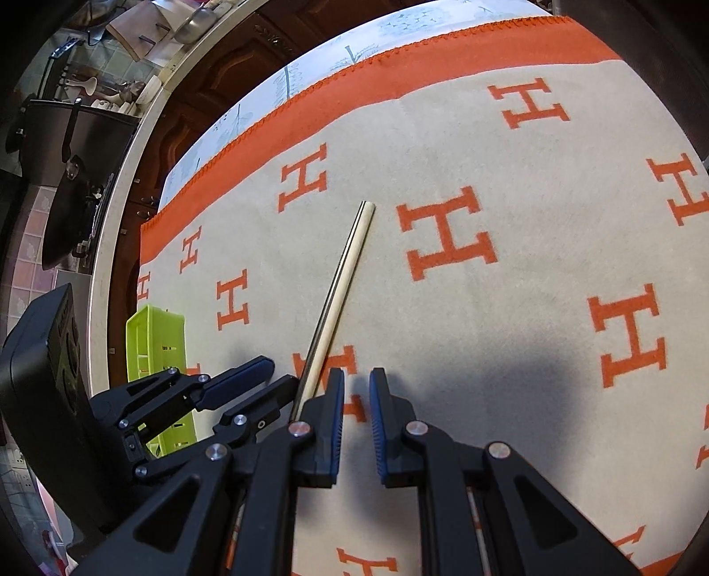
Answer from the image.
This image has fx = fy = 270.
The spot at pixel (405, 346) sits fourteen centimetres from the camera.
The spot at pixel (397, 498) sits thirteen centimetres from the camera.
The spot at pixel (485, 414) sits eleven centimetres from the camera.
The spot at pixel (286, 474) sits six centimetres from the camera.
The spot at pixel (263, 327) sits nineteen centimetres from the camera.
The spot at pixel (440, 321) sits thirteen centimetres from the camera.
